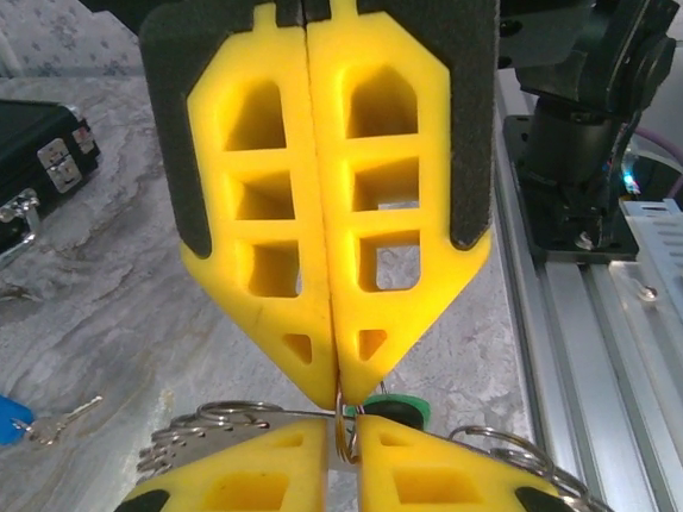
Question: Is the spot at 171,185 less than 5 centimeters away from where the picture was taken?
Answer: No

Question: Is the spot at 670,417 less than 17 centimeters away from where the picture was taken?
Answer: No

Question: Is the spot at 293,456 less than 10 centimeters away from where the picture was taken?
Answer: Yes

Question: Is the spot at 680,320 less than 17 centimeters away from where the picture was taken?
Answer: No

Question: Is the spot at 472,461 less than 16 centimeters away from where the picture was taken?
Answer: Yes

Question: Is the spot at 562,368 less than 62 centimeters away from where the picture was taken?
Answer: Yes

